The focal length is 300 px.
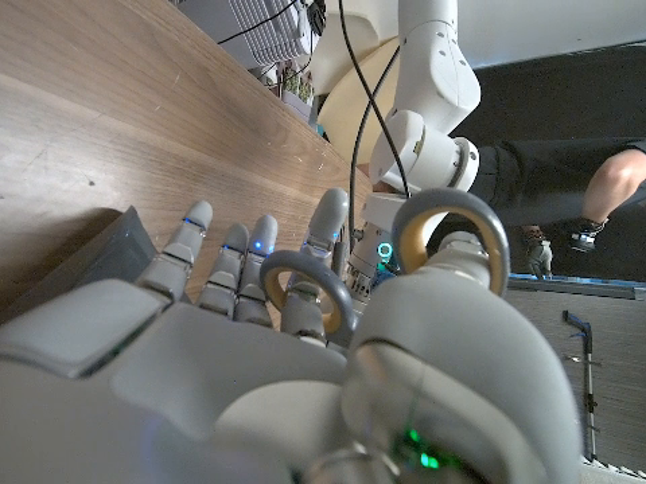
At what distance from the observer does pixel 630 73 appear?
63.71 inches

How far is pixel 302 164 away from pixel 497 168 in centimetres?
101.7

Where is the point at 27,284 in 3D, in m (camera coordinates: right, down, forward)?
(-0.174, 0.023, 0.166)

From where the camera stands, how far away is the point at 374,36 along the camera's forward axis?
5.366 ft

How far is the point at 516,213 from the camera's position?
1.253 m

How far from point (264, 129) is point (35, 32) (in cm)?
23.8

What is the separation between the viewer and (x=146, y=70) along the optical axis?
233 millimetres

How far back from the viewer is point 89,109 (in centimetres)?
19.6

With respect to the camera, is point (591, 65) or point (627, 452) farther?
point (591, 65)

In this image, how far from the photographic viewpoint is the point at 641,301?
62.36 inches

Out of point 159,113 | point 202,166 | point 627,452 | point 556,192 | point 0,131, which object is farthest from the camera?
point 627,452

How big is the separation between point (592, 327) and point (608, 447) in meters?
0.532

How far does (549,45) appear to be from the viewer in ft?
5.498

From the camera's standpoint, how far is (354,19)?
1593 mm

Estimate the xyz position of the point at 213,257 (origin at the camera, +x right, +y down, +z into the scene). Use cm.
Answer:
(-11.6, 1.5, 30.8)

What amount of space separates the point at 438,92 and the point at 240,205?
0.750ft

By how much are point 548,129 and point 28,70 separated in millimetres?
2140

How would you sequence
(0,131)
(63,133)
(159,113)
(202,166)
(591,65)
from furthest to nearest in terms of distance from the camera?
(591,65) > (202,166) > (159,113) > (63,133) > (0,131)

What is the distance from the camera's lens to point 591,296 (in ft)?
5.430

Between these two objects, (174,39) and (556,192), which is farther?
(556,192)

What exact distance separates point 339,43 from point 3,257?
183.6 cm

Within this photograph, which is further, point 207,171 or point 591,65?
point 591,65

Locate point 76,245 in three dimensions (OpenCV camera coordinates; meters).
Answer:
(-0.163, 0.002, 0.189)
